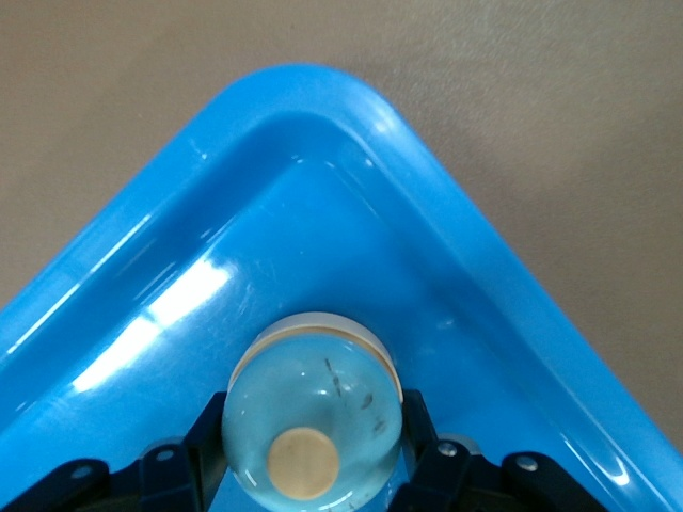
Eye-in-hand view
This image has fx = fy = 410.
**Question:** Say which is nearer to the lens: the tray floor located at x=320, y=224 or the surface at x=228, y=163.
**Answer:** I'd say the surface at x=228, y=163.

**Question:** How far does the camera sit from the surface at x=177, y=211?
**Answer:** Estimated at 12 centimetres.

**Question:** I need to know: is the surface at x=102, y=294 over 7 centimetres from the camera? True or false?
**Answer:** true

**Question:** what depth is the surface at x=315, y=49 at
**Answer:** I'd estimate 14 centimetres.

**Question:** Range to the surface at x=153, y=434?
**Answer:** 17 centimetres from the camera.

